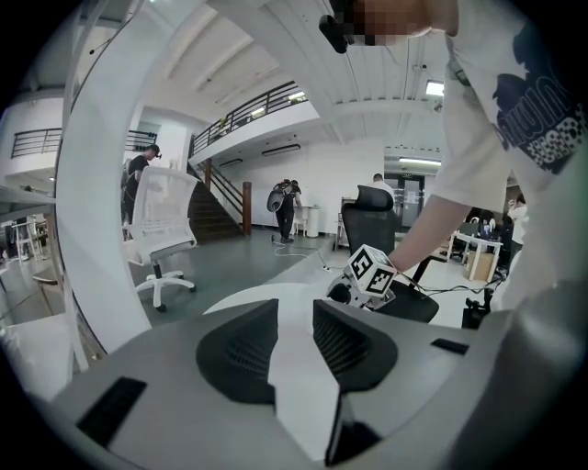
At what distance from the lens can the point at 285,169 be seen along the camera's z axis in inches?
138.19

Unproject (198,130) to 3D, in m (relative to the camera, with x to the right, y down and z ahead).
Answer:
(-3.438, -3.690, 3.622)

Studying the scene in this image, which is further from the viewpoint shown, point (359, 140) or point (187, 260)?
point (359, 140)

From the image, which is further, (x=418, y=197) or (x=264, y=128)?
(x=418, y=197)

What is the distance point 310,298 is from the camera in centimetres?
43.8

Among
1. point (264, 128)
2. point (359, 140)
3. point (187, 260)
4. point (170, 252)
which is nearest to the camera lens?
point (170, 252)

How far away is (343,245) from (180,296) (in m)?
3.187

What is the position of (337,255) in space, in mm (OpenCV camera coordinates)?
(856, 433, 2782)

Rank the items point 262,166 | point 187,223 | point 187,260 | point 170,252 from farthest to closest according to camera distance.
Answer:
point 262,166 → point 187,260 → point 187,223 → point 170,252

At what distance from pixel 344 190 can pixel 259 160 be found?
2586 millimetres

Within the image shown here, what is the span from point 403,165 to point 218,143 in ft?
17.985

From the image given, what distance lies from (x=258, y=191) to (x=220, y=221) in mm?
1594

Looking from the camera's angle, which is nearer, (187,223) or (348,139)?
(187,223)

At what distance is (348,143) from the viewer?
9.295 feet

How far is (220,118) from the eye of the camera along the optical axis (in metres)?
2.971

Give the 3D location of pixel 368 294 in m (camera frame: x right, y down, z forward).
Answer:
(0.141, 0.116, 0.240)

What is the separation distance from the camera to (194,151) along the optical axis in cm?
367.8

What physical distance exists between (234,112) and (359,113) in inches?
120.64

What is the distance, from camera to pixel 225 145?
2.905 m

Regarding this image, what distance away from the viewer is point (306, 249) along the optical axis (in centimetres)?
226.9

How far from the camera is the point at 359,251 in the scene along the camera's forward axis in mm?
288

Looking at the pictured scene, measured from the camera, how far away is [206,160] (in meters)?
3.390

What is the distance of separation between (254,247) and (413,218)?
531.5 centimetres
